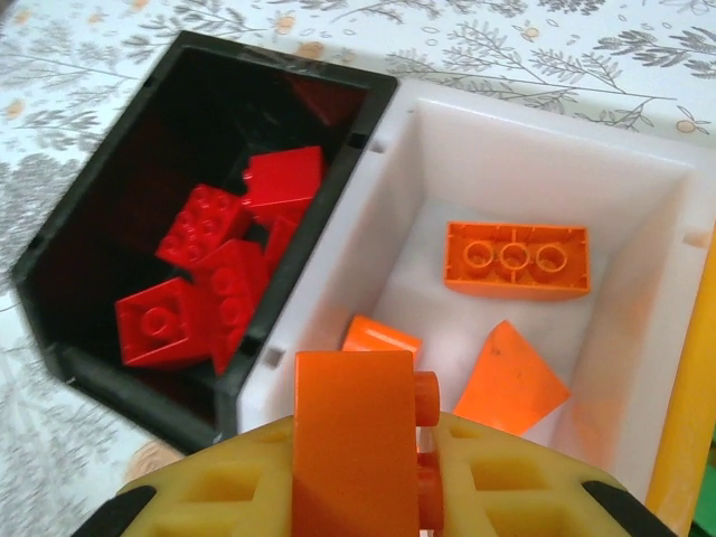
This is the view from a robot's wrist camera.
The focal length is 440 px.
- Depth-wise, the white container located at 537,157 or the orange lego located at 352,425: which comes first?
A. the orange lego B. the white container
- A. the orange lego
- Which one is less deep in the scene, the surface at 693,163 or the black container located at 123,190?
A. the surface at 693,163 B. the black container located at 123,190
- A. the surface at 693,163
- Which is further off, the surface at 272,474 or the surface at 48,512?
A. the surface at 48,512 B. the surface at 272,474
- A. the surface at 48,512
- is the surface at 276,252 more distant from the lens than the surface at 72,124
A. Yes B. No
- B. No
- The surface at 161,429: more than 100 millimetres from the lens or not?
A. Yes B. No
- A. Yes
- Judging from the image, how far is the white container located at 537,157 from the black container located at 123,190?
A. 188 millimetres B. 273 millimetres
- A. 188 millimetres
- How much distance separates the camera from the surface at 295,180?
A. 413 millimetres B. 758 millimetres C. 224 millimetres
- C. 224 millimetres
